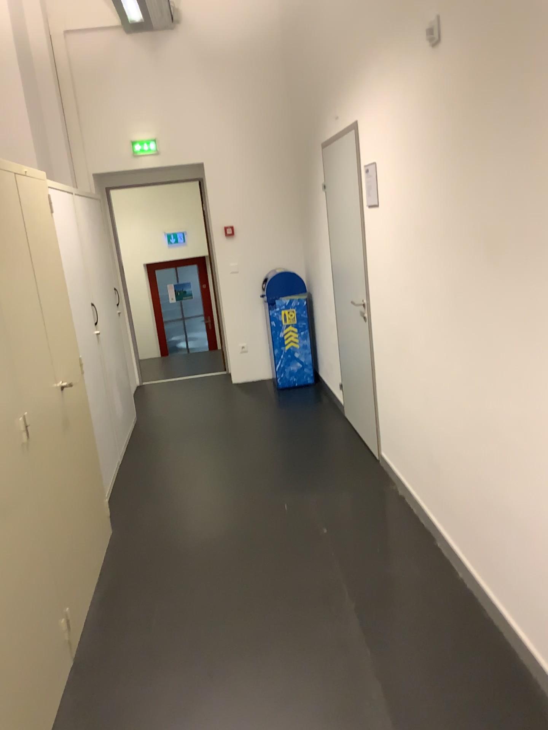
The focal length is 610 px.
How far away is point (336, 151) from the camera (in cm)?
387

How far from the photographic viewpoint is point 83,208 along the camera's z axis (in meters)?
4.26

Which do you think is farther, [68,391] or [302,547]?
[302,547]

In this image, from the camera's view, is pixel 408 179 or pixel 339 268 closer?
pixel 408 179

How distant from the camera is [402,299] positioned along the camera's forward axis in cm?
290

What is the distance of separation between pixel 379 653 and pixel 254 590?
2.15 feet

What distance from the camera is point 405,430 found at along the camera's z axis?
10.3 ft

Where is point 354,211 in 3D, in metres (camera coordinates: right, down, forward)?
(0.49, -0.88, 3.66)

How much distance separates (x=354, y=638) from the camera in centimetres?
230

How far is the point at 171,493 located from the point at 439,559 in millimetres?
1672

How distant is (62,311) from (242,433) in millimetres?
2131

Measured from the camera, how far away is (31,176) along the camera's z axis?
2449 mm

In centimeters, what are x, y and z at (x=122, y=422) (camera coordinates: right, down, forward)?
(-114, 50, 462)

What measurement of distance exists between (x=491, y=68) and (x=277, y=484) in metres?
2.59

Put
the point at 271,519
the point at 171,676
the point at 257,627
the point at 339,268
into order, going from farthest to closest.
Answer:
1. the point at 339,268
2. the point at 271,519
3. the point at 257,627
4. the point at 171,676

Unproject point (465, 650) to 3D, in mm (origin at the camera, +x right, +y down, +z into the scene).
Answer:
(693, 1057, 2182)

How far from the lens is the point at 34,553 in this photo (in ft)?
6.88

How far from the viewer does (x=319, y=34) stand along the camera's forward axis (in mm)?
3914

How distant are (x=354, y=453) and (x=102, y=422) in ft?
5.48

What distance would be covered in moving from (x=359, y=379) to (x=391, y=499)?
862 mm

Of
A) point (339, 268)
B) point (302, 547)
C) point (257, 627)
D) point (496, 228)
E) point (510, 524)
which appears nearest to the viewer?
point (496, 228)

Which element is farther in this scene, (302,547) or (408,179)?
(302,547)

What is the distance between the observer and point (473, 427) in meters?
2.24
